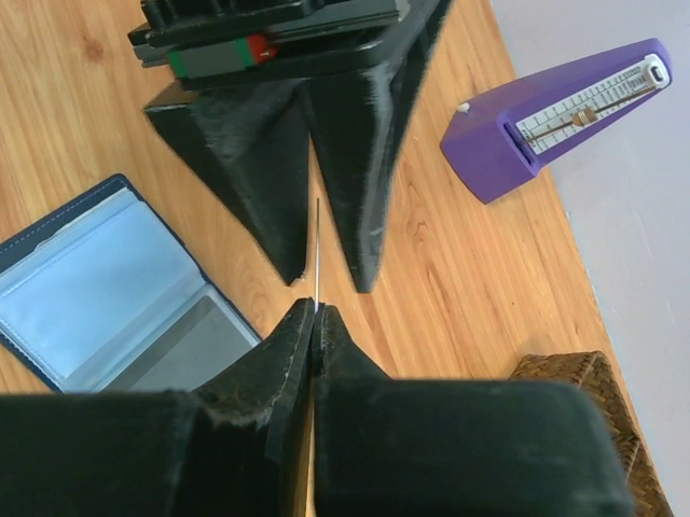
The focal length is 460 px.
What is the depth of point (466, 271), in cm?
47.7
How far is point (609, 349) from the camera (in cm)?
66.0
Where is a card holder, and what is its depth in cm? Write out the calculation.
Location: (88, 291)
Edges: (31, 367), (181, 244)
Span in the image = √((181 − 31)² + (367 − 244)²) = 194 px
Physical span ≈ 9.8 cm
Depth = focal length × physical span / span in the image = 460 × 9.8 / 194 = 23.2 cm
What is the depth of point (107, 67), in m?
0.284
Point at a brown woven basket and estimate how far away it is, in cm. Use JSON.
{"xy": [581, 368], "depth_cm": 43.4}
